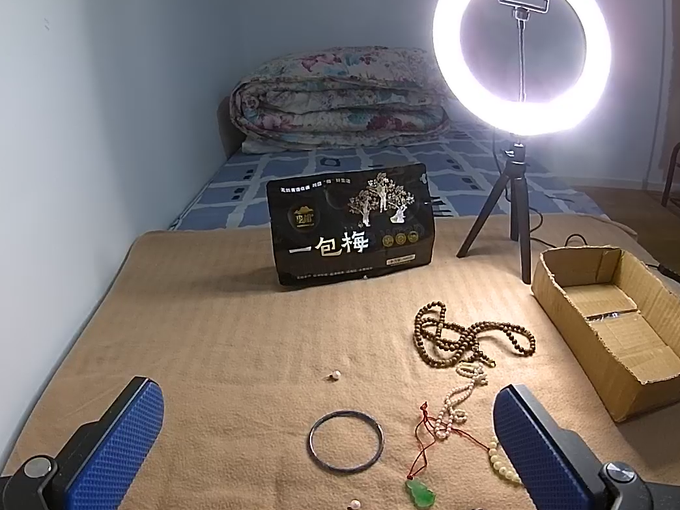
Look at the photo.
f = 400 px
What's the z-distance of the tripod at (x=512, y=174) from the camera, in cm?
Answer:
53.6 centimetres.
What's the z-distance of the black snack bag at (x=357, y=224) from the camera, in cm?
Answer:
56.0 centimetres.
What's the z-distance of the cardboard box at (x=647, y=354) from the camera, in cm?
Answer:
37.3 centimetres.
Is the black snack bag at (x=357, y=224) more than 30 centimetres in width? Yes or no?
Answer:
No.
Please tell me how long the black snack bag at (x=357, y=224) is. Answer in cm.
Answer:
23.4 centimetres.
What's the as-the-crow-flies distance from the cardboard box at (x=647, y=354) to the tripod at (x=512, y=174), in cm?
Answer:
32.0 centimetres.
